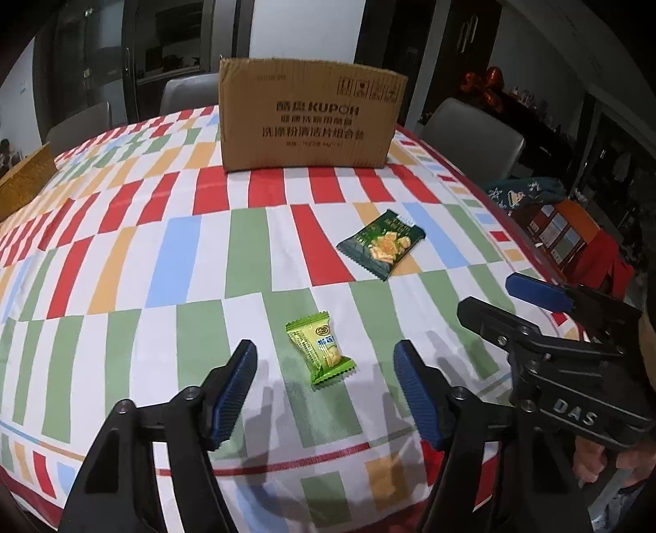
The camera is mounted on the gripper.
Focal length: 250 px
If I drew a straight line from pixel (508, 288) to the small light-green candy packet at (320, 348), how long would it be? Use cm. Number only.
14.9
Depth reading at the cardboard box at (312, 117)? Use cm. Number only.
25.9
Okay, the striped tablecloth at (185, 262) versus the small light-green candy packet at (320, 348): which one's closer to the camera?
small light-green candy packet
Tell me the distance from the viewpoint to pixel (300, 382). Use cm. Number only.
14.8
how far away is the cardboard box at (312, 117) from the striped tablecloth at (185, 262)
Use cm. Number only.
21.9
